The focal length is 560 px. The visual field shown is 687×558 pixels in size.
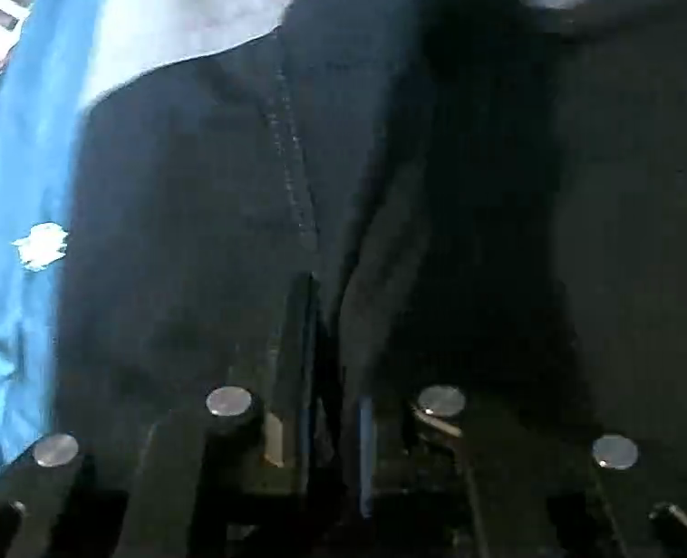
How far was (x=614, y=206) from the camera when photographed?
0.130 meters

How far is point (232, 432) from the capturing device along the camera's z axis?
8.6cm

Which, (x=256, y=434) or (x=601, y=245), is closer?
(x=256, y=434)

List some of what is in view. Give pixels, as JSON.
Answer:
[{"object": "garment", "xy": [208, 217]}]

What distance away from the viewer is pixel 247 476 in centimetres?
8.1

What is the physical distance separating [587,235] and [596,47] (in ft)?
0.180

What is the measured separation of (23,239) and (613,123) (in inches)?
18.46

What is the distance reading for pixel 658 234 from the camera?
0.401ft

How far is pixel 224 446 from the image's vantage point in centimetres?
8.5

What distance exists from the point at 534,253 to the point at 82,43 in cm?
52.6

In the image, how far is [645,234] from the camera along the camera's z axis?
12.4 cm

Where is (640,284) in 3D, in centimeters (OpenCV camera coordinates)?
(7.2, 0.4, 12.3)

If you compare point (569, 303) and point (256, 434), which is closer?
point (256, 434)

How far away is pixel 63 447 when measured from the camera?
0.076 m

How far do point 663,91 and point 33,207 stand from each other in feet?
1.561

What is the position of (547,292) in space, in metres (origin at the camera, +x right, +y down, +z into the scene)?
(0.052, 0.005, 0.136)

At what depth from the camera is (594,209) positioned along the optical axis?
13.2 cm
